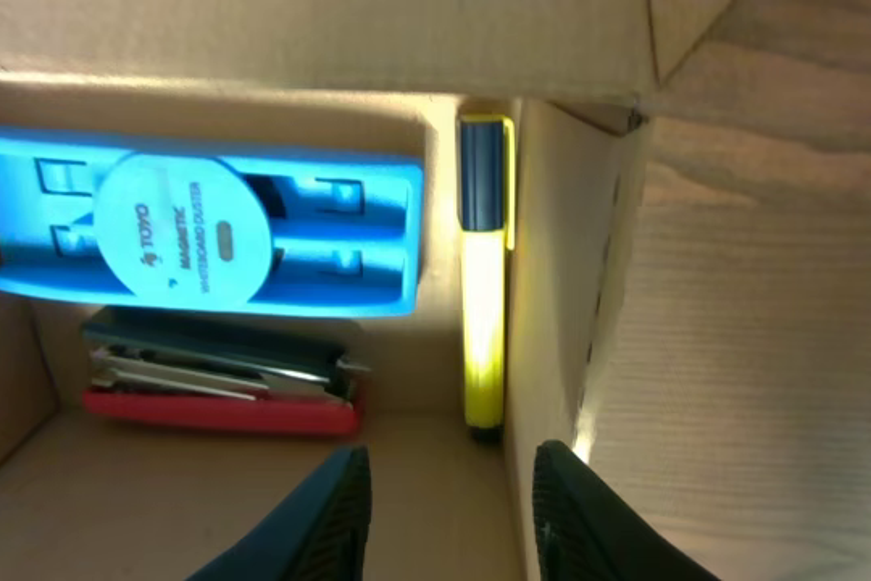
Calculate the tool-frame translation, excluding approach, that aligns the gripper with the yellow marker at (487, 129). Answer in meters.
right 0.011; up 0.050
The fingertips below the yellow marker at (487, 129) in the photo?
yes
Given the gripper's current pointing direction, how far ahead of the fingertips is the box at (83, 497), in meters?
0.055
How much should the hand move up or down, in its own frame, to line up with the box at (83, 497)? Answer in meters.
down 0.064
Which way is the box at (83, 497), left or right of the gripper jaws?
left
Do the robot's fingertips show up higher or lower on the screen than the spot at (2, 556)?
higher
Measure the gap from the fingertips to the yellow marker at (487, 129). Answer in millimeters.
100
